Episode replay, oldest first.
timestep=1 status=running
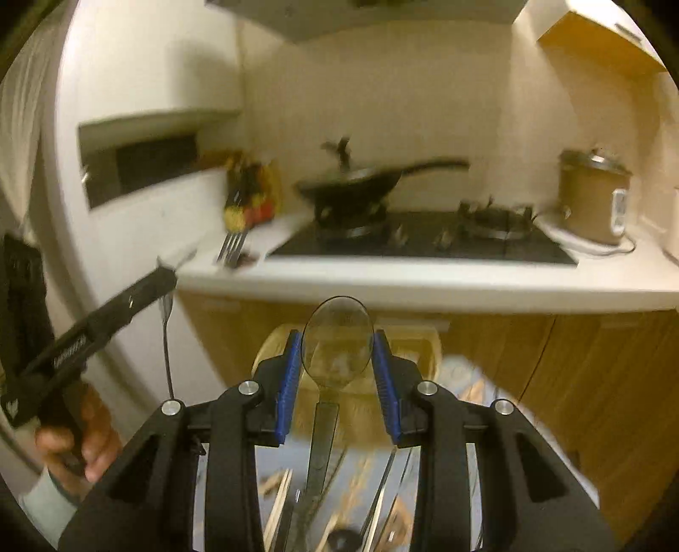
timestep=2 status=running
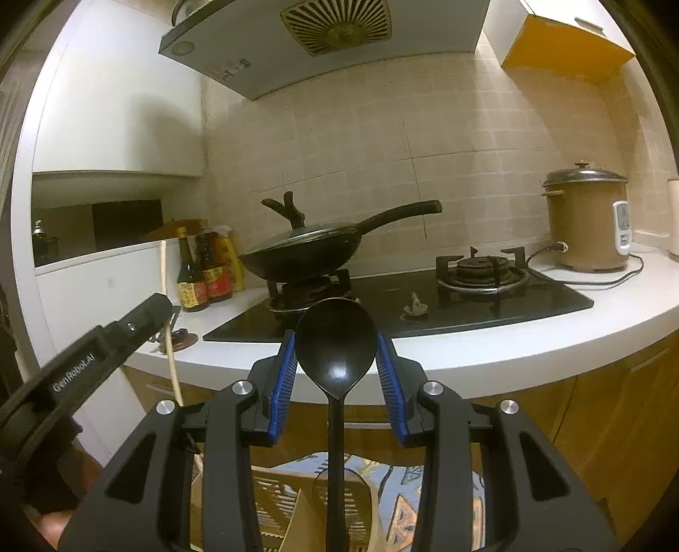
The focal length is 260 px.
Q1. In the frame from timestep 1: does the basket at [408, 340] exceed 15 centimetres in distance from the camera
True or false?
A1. true

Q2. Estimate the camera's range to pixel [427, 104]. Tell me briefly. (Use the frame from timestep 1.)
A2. 72.8 centimetres from the camera.

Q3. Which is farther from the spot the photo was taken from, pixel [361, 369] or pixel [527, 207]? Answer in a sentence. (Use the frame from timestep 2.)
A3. It would be pixel [527, 207].

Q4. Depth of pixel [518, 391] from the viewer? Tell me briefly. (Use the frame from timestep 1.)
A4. Maybe 47.2 centimetres.

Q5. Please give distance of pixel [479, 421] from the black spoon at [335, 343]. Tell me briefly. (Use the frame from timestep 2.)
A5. Best guess: 7.2 centimetres.

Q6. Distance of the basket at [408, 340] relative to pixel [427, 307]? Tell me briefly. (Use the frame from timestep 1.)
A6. approx 19.1 centimetres

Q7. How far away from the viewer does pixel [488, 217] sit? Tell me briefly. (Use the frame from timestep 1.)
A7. Maybe 58.4 centimetres.

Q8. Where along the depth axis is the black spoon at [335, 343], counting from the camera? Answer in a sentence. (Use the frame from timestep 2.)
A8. The camera is 11.8 centimetres from the black spoon at [335, 343].

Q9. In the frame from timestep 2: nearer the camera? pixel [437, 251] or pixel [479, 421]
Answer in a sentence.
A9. Pixel [479, 421] is nearer.

